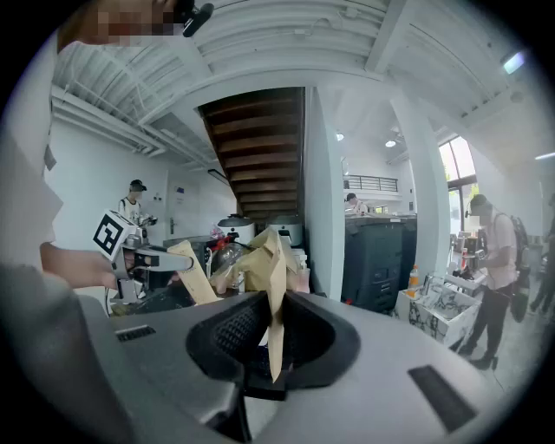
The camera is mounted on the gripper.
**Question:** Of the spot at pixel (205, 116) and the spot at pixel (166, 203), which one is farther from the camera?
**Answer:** The spot at pixel (166, 203)

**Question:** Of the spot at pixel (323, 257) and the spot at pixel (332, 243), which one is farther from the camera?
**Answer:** The spot at pixel (323, 257)

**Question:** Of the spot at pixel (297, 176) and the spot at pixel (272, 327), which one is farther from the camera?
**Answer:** The spot at pixel (297, 176)

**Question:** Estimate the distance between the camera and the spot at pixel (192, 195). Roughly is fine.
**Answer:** 287cm

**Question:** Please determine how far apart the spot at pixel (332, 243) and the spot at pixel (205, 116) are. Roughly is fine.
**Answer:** 208cm

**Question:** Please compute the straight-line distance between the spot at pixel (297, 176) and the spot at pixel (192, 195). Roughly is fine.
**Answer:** 255cm

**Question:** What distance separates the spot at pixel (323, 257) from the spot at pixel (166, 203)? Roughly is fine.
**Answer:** 290cm

